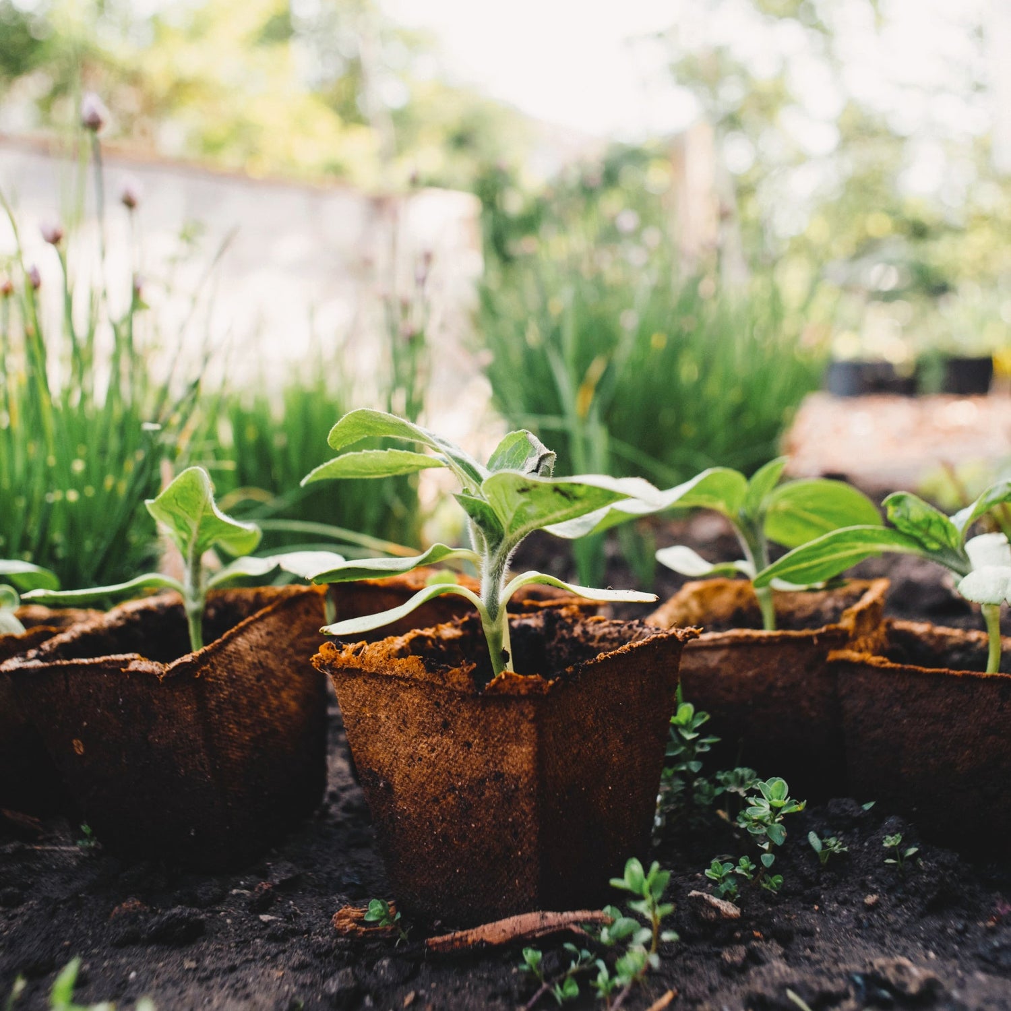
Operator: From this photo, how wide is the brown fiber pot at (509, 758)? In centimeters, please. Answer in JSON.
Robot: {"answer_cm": 7.2}
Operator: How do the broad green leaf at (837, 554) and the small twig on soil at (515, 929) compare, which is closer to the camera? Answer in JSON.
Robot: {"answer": "small twig on soil"}
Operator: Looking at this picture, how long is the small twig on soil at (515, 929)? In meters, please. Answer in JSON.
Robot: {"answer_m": 0.040}
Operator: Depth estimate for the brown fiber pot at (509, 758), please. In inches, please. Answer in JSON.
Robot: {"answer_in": 9.2}
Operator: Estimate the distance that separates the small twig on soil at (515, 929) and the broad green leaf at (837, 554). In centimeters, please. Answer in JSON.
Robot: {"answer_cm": 12.2}
